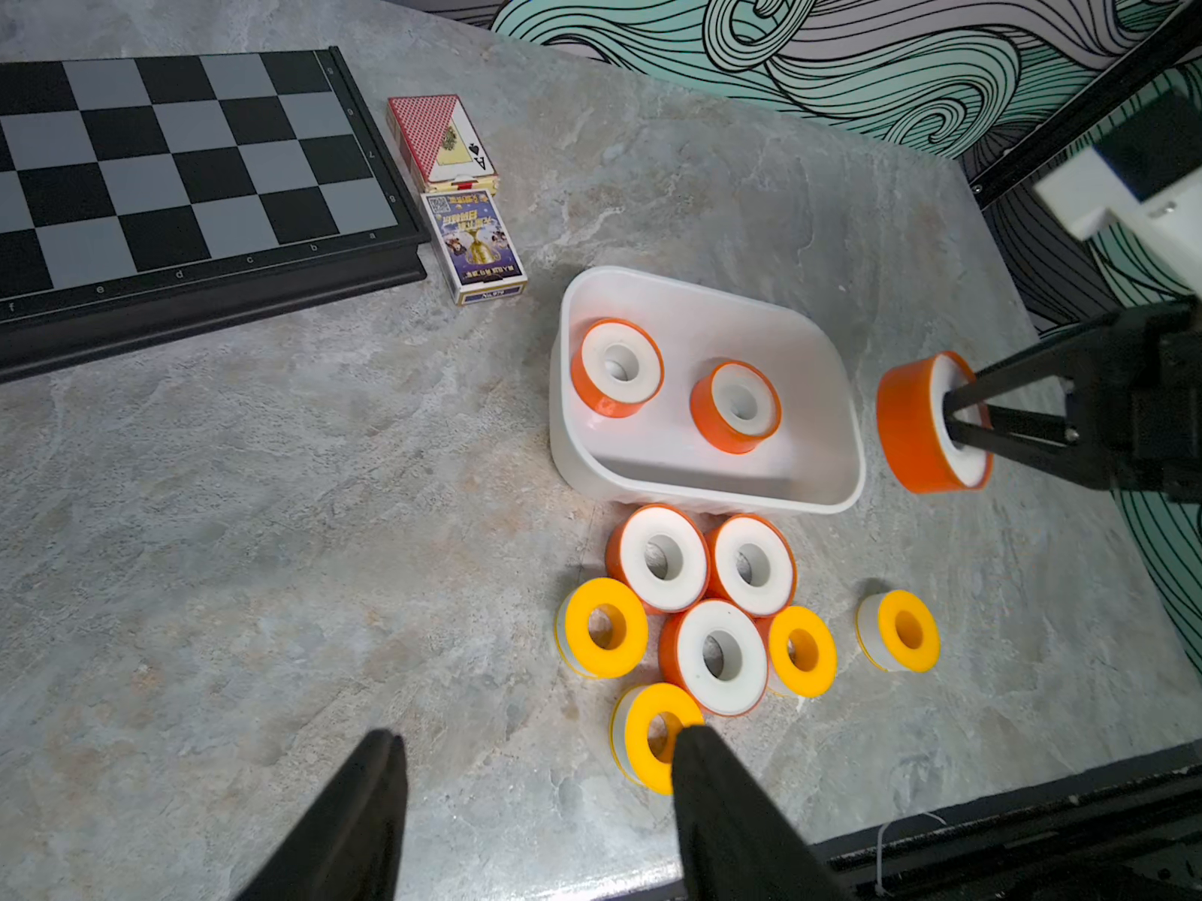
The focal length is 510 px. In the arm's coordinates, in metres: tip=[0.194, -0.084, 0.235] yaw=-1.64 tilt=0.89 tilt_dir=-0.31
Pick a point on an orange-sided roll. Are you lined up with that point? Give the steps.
Orange-sided roll: pixel (933, 464)
Going straight down, the gripper lands at: (432, 697)
Gap right in the image ≈ 0.233 m
Gap up in the image ≈ 0.104 m
Image right, in the arm's axes = (cos(yaw), sin(yaw)) = (cos(-1.64), sin(-1.64)) = (-0.069, -0.998)
Image up, in the arm's axes = (-sin(yaw), cos(yaw)) = (0.998, -0.069)
Move = gap right × image right + gap up × image up = 0.233 × (-0.069, -0.998) + 0.104 × (0.998, -0.069) = (0.088, -0.240) m
New position = tip + move = (0.194, -0.084) + (0.088, -0.240) = (0.282, -0.324) m
Length of the move = √(0.088² + (-0.240)²) = 0.256 m
Lined up (within 0.02 m)? 0.256 ≥ 0.02, so no
